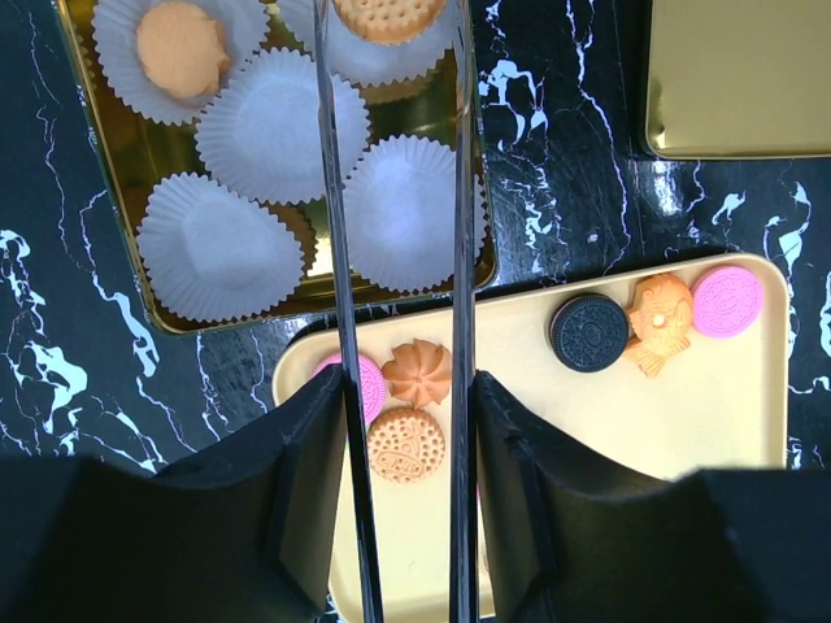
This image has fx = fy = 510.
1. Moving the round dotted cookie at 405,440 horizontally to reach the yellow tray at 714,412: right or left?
right
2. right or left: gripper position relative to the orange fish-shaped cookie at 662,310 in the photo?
left
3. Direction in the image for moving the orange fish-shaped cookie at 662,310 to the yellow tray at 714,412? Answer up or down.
down
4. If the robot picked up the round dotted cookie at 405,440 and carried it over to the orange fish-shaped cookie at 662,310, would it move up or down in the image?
up
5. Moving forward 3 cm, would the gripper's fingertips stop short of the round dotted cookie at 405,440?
yep
